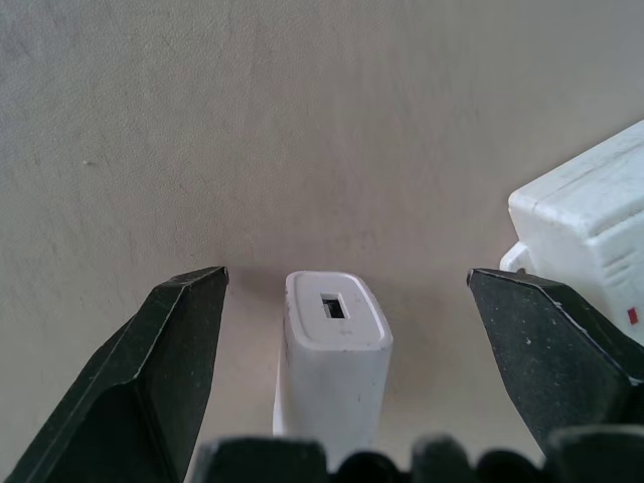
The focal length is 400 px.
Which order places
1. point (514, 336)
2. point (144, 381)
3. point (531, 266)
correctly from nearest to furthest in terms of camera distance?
point (144, 381) → point (514, 336) → point (531, 266)

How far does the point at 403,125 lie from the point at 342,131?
0.054 ft

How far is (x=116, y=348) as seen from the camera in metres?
0.06

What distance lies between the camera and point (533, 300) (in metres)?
0.08

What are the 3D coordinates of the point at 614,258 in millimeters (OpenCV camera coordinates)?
(71, 4, 93)

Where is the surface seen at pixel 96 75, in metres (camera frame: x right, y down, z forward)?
(-0.049, -0.037, 0.088)

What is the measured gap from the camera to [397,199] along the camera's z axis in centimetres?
11.1

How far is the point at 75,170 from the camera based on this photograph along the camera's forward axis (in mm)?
94

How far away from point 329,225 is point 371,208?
0.042 ft

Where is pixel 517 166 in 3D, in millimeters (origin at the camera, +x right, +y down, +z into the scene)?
(58, -21, 114)

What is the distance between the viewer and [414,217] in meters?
0.11

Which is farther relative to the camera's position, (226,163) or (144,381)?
(226,163)

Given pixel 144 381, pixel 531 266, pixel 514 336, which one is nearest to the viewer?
pixel 144 381

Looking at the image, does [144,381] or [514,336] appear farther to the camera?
[514,336]

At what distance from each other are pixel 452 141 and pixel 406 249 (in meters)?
0.03

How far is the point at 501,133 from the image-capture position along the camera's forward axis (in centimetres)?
11.0

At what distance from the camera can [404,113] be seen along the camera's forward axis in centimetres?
10.4

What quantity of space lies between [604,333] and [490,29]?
0.254ft

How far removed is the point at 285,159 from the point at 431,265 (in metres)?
0.05

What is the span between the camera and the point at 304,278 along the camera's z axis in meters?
0.10

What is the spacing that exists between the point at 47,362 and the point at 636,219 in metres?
0.16

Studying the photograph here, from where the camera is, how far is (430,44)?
3.89 inches

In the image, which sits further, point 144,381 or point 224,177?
point 224,177
